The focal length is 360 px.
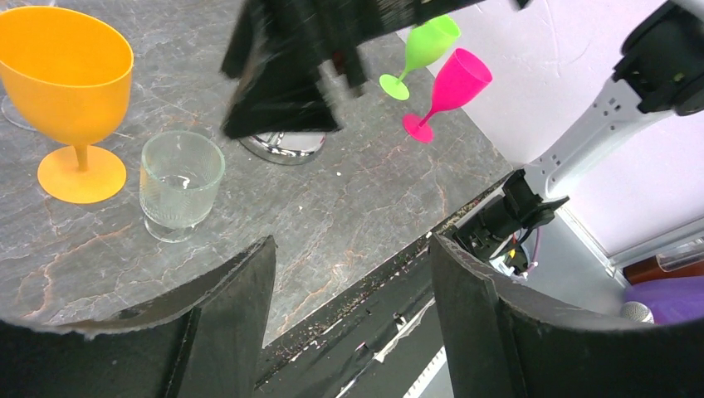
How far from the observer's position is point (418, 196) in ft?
2.030

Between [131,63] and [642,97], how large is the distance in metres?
0.481

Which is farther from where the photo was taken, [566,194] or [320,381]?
[566,194]

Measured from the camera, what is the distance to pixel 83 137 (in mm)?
295

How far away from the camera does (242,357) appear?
0.106 meters

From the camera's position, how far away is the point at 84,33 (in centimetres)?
28.8

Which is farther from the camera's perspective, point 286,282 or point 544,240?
point 544,240

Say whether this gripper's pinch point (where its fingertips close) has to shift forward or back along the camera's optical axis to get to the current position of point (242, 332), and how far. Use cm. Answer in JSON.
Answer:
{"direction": "back", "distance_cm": 4.5}

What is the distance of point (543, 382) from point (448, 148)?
71.9 cm

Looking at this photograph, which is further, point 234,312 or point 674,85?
point 674,85

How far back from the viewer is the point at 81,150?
34.2 cm

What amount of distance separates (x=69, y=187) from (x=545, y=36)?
2.813 feet

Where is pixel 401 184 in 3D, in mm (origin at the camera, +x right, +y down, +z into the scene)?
(74, -28, 616)

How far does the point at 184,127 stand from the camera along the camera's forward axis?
1.539ft

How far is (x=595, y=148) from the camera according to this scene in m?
0.439

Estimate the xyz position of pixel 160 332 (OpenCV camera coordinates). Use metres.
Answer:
(-0.034, 0.023, 0.062)

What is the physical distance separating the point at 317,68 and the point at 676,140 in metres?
0.797

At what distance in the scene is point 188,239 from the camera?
1.293 ft

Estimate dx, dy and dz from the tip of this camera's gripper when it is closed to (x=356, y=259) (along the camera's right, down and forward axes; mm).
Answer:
(0, 61, 339)

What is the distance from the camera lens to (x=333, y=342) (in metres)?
0.410

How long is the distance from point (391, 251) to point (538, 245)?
34.4 cm

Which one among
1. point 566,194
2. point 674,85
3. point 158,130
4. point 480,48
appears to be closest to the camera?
point 674,85

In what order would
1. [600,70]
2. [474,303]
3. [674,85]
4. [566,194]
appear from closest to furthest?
[474,303] → [674,85] → [566,194] → [600,70]

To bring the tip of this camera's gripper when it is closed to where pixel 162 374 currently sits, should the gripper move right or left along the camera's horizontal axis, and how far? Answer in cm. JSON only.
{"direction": "left", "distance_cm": 3.2}

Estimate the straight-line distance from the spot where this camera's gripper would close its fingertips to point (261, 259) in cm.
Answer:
4.0

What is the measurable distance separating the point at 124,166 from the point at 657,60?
0.567 metres

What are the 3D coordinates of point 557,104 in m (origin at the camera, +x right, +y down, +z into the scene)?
(0.437, -0.212, 0.782)
